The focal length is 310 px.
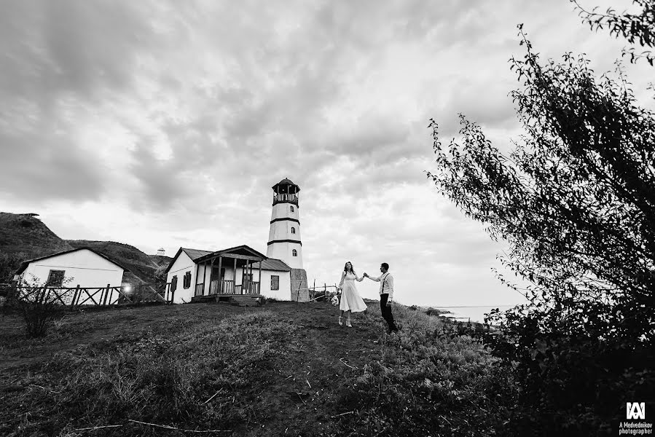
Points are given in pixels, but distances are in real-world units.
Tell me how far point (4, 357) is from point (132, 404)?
5903 mm

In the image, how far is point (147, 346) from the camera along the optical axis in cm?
901

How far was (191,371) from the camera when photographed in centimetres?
628

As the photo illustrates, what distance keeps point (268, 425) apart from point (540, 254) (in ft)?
15.4

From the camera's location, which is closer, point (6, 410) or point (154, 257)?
point (6, 410)

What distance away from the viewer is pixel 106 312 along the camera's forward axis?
55.0ft

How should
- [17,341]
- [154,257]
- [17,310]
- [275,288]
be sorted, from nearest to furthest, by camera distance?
[17,341] < [17,310] < [275,288] < [154,257]

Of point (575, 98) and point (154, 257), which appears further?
point (154, 257)

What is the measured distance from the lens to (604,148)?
3.30m

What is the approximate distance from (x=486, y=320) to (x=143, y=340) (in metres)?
10.2

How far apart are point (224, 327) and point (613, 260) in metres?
10.7

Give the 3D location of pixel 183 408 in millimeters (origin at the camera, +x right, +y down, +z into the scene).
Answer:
(-2445, 3233, 5246)

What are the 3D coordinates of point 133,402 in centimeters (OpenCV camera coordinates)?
(-336, 319, 535)

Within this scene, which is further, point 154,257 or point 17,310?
point 154,257

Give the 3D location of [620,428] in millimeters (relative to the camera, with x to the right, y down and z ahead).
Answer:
(2058, 1477, 2164)

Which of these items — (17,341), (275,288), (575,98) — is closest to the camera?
(575,98)

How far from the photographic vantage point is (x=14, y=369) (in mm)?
7051

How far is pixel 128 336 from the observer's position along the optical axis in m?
10.3

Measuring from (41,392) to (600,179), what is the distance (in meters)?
9.48

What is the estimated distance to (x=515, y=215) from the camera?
3945 millimetres

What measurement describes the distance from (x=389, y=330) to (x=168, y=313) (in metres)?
12.0

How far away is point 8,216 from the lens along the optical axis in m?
40.8

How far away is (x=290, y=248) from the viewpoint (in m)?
34.1
